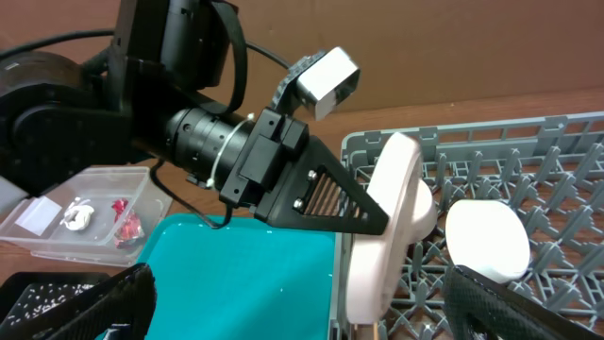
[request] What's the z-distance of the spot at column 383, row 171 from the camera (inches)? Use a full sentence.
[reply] Along the camera's viewing axis, the spot at column 383, row 171 is 9.1 inches out.
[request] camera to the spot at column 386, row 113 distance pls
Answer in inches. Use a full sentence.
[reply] The distance between the lens and the spot at column 386, row 113 is 28.7 inches.
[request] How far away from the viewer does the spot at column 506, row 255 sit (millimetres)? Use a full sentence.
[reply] Relative to the camera, the spot at column 506, row 255 sits at a depth of 368 millimetres.
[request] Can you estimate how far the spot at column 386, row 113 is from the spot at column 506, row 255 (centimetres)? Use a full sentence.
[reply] The Euclidean distance from the spot at column 506, row 255 to the spot at column 386, row 113 measures 43.3 centimetres.
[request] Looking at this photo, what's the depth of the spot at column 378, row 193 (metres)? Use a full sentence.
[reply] The z-distance from the camera to the spot at column 378, row 193 is 0.222 metres.
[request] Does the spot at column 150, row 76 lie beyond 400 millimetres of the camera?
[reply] no
